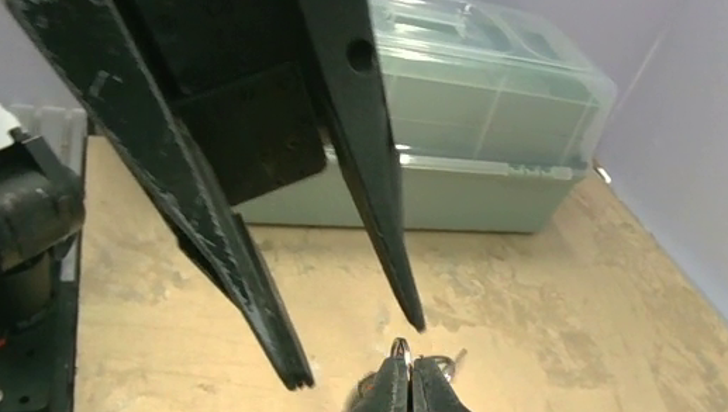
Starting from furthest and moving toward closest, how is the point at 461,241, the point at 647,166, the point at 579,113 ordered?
the point at 647,166 > the point at 461,241 > the point at 579,113

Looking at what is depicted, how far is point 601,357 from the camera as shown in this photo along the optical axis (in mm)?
612

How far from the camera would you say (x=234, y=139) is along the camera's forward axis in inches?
7.85

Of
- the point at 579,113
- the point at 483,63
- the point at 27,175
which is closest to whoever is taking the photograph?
the point at 27,175

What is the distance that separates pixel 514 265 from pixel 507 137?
0.16 metres

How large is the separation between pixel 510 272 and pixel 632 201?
32.4cm

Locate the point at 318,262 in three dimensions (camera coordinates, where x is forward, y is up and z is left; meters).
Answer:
(0.625, -0.058, 0.044)

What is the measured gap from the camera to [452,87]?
584mm

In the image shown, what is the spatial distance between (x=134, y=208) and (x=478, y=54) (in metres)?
0.37

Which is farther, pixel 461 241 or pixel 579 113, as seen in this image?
pixel 461 241

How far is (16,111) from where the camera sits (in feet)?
2.30

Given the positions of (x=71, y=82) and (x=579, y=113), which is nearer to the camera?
(x=71, y=82)

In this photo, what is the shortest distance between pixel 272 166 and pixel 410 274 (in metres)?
0.07

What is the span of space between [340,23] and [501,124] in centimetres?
48.3

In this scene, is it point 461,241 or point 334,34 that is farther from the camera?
point 461,241

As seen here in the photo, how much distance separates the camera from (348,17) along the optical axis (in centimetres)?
16.5

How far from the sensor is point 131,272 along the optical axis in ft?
1.84

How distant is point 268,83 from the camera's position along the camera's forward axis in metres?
0.19

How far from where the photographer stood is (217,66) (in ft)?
0.59

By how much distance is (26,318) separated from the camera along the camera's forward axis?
1.561 ft

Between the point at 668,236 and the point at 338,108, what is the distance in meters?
0.79

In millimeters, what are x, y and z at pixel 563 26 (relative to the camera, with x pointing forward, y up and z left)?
(817, 243, -271)

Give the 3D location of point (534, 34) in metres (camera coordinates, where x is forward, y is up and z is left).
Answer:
(0.698, 0.197, -0.196)
